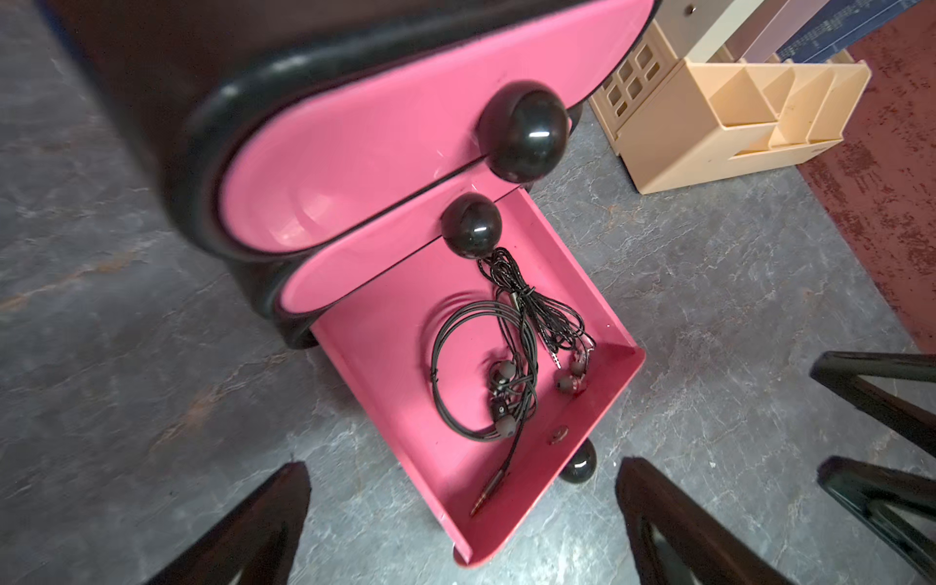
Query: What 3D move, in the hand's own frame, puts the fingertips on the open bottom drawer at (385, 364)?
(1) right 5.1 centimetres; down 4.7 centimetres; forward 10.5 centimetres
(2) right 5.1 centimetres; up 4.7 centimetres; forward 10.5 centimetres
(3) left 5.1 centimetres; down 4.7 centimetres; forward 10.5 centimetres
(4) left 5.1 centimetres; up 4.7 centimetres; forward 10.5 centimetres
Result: (3) left 5.1 centimetres; down 4.7 centimetres; forward 10.5 centimetres
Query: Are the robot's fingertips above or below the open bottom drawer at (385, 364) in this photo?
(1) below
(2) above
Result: (1) below
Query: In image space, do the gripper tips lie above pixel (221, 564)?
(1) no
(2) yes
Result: (2) yes
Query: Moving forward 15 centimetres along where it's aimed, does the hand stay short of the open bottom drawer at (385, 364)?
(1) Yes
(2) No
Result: (2) No
